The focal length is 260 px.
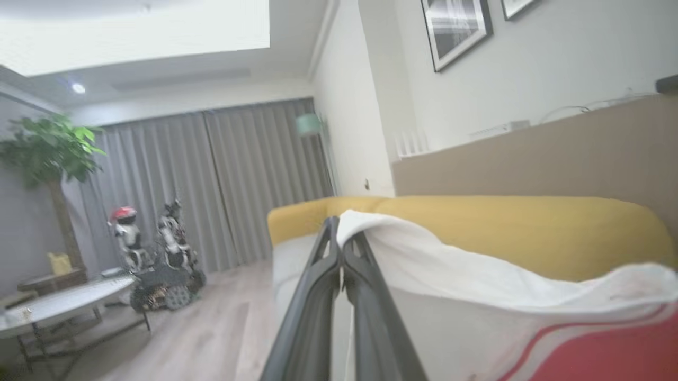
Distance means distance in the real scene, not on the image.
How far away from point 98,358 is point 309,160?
2.801 meters

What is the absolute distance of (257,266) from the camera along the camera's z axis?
313.1 centimetres

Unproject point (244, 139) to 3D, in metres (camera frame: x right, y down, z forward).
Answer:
(-1.223, -0.810, 3.362)

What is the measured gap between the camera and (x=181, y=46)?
7.823 ft

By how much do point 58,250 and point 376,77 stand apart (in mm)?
3233

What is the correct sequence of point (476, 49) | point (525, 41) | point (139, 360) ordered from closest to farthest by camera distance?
point (525, 41) → point (476, 49) → point (139, 360)

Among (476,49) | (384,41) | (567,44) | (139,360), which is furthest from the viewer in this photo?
(384,41)

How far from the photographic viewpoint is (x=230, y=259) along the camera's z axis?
129.68 inches

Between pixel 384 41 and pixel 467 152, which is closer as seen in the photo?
pixel 467 152

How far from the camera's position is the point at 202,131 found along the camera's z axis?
3231 millimetres

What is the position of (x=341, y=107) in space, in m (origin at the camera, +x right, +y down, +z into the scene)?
(0.029, -0.934, 2.540)

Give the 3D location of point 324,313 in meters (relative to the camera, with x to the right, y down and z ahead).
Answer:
(-0.004, 0.030, 0.068)

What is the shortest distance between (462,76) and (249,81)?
2818 mm

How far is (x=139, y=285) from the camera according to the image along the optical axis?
2315 millimetres

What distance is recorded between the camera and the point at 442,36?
4.634 ft

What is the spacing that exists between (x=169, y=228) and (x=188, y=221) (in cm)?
91.0

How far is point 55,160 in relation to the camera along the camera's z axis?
2208mm

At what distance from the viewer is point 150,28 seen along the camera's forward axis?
6.892 feet

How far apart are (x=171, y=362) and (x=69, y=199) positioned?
7.954 ft

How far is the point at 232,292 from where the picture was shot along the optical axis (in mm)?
2422

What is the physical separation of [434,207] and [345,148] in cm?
177.2

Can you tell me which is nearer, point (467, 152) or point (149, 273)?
point (467, 152)

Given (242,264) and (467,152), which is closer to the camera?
(467,152)
